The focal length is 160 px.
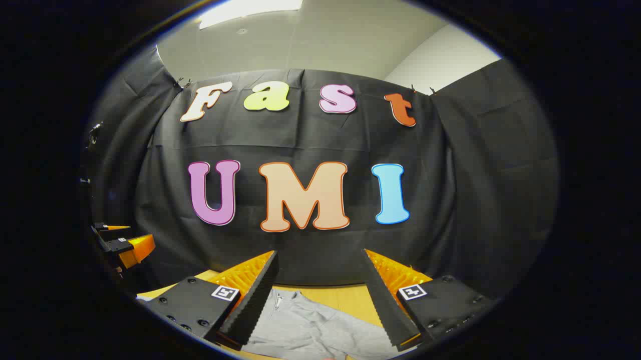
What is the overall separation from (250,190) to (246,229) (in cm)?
18.9

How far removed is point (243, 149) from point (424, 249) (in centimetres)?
100.0

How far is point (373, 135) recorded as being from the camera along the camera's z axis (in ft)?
2.473

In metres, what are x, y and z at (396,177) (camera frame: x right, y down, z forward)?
(0.361, -0.038, 0.712)

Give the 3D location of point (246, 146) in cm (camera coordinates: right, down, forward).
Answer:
(-31.9, -18.4, 61.7)

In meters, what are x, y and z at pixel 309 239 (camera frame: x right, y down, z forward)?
(-0.050, 0.257, 0.626)

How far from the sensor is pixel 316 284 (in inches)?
23.40

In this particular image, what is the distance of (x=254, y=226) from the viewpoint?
609 millimetres

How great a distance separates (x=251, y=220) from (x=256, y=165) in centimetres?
25.9

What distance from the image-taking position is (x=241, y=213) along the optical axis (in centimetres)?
60.7

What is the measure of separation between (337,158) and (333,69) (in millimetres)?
2215

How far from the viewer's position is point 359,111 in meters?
0.784

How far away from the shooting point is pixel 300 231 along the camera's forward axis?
2.065 feet

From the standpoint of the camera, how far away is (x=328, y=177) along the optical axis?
0.676m

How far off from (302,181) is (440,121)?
3.527 ft

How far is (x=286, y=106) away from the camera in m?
0.699

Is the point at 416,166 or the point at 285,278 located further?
the point at 416,166

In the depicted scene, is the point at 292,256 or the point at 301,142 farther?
the point at 301,142

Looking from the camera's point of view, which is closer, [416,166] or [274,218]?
[274,218]

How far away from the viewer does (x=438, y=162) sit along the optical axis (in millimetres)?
734

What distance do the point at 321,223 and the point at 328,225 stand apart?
0.102 feet
